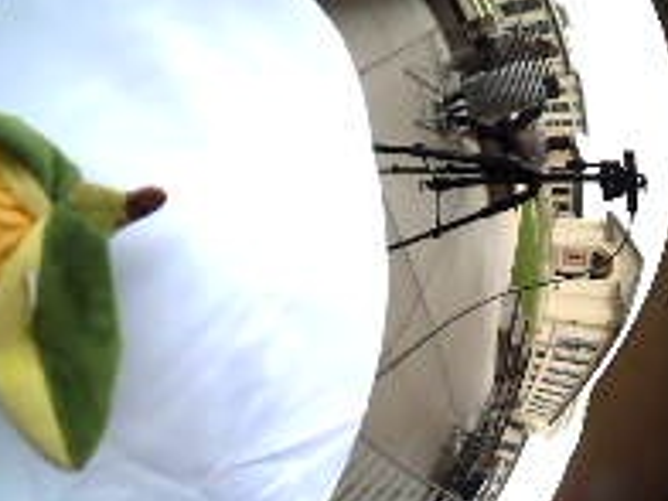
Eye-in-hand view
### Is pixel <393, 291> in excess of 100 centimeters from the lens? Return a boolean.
true

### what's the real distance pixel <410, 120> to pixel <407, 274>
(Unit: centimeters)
112.4 centimeters

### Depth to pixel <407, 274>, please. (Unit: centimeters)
191.4 centimeters

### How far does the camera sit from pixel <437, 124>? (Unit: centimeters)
217.0 centimeters

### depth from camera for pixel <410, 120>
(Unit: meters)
1.824 meters

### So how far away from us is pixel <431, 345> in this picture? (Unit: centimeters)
223.9 centimeters

